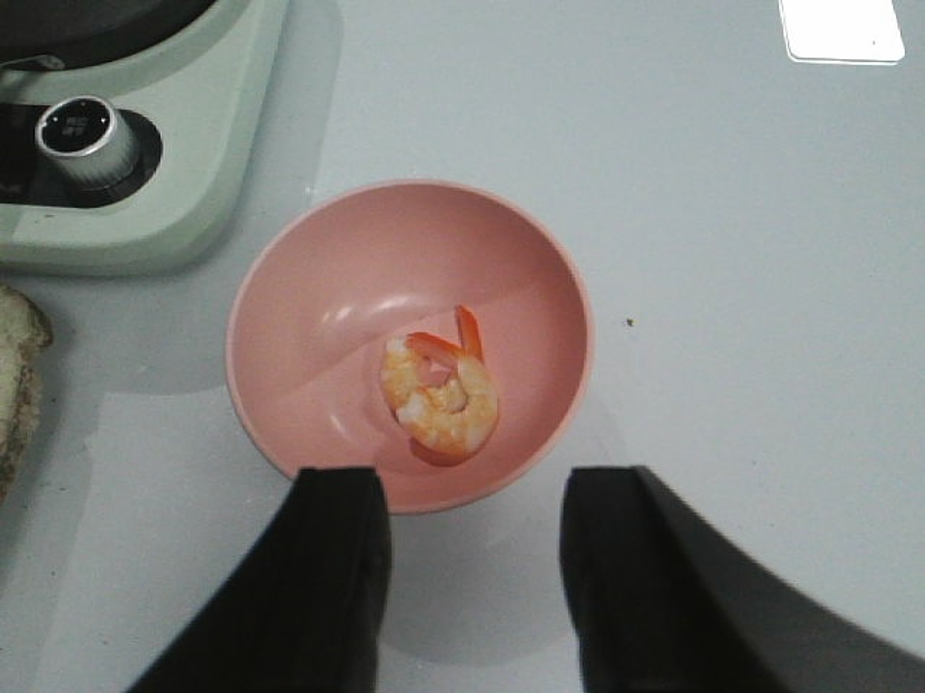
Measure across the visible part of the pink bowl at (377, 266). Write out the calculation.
Real span ≈ 13.3 cm
Edge pixels: (243, 285), (578, 399)
Apparent span = √((578 − 243)² + (399 − 285)²) = 354 px
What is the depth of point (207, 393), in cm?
31.8
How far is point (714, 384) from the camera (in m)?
0.314
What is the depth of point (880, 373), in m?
0.314
